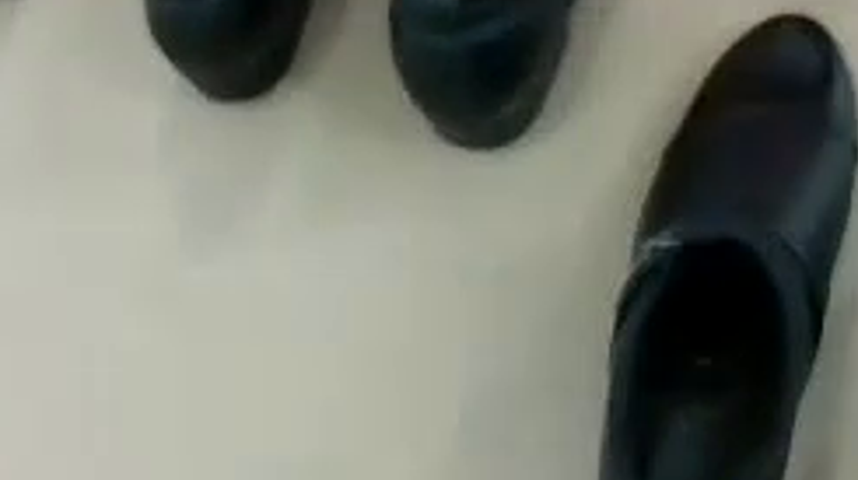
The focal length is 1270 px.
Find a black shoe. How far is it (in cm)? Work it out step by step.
Location: (719, 313)
Edge pixels: (633, 276), (819, 325)
Span in the image = sqrt((819 - 633)^2 + (325 - 276)^2) = 192 px
Physical span: about 7.5 cm
Distance from the camera = focal length * physical span / span in the image = 1270 * 7.5 / 192 = 49.6 cm
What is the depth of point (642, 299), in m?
0.495
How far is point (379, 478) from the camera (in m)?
0.563
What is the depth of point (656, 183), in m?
0.546
